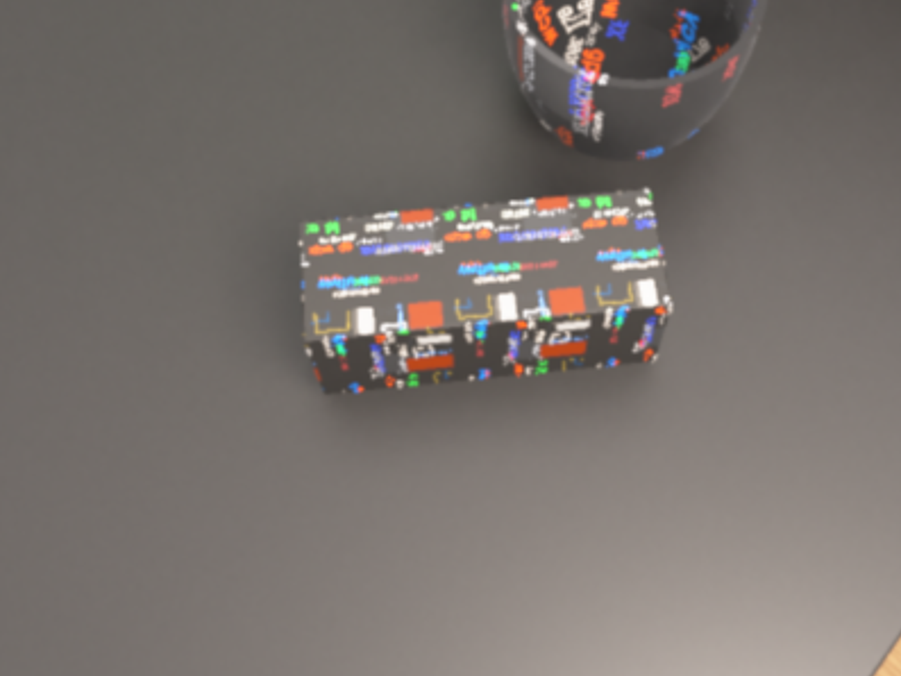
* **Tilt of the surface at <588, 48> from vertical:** 90°
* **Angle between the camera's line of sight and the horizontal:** 66°
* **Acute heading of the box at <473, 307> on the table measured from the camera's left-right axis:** 5°
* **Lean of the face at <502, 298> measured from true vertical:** 90°
